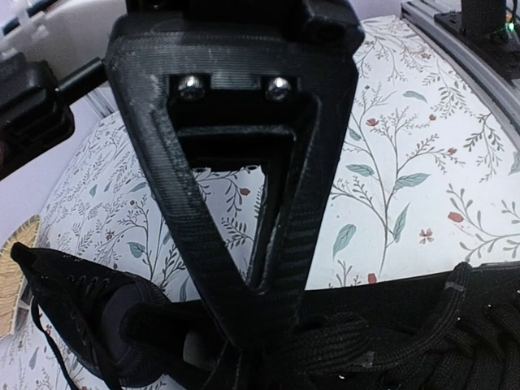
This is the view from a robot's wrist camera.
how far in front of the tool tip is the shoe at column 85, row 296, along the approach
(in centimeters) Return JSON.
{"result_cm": 5.6}
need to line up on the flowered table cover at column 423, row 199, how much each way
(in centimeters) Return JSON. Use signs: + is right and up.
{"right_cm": 11.3, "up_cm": 1.0}
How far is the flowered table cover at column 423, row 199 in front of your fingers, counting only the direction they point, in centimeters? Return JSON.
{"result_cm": 8.6}
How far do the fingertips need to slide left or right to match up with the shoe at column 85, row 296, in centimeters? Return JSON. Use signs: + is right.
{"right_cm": -12.9}
